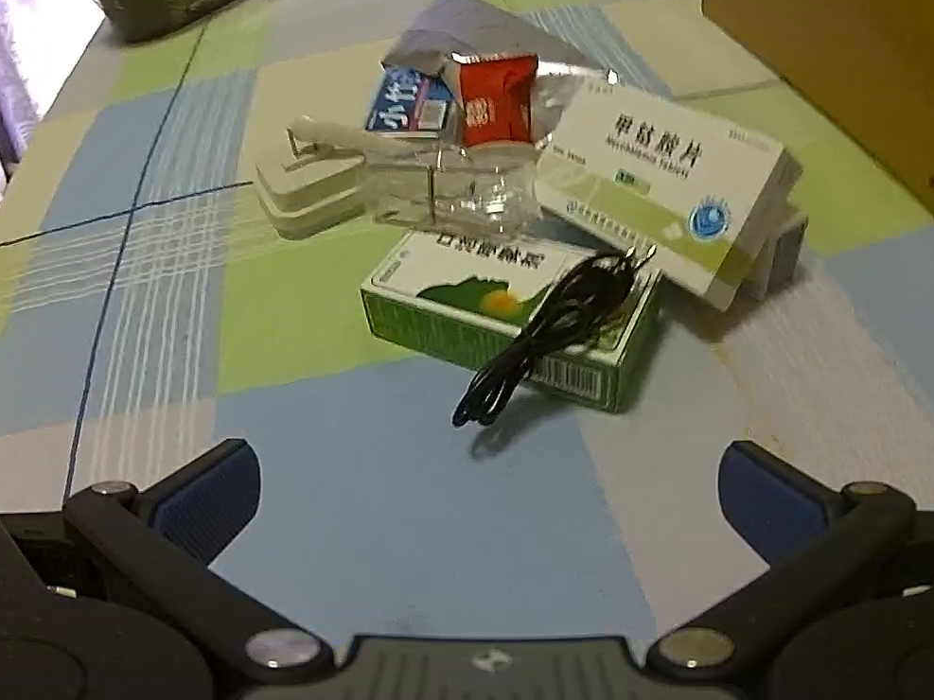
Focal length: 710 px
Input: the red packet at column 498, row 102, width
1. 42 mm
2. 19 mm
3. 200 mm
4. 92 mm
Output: 1
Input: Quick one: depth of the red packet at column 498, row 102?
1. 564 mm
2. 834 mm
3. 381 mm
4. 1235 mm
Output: 3
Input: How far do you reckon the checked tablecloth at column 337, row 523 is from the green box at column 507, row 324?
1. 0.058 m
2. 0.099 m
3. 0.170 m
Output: 2
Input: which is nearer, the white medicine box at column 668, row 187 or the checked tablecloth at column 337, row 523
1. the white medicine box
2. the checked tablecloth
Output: 2
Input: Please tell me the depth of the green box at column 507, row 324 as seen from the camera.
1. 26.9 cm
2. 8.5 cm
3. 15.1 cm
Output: 1
